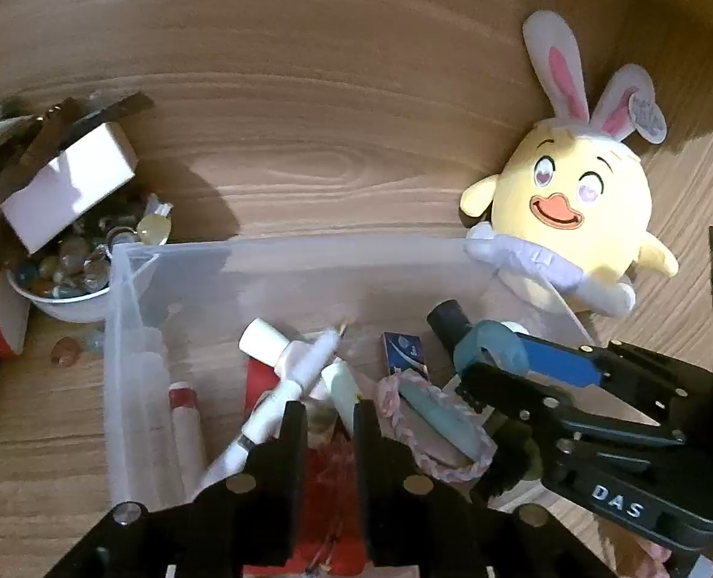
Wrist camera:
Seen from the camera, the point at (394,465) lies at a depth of 8.6 cm.
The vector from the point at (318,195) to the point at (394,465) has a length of 25.5 cm.
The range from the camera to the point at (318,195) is 30.6 cm.
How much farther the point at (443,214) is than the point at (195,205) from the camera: 12.4 cm.
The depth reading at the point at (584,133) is 26.0 cm.
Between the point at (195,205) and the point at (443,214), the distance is 24.5 cm.
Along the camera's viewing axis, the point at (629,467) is 9.3 cm out.
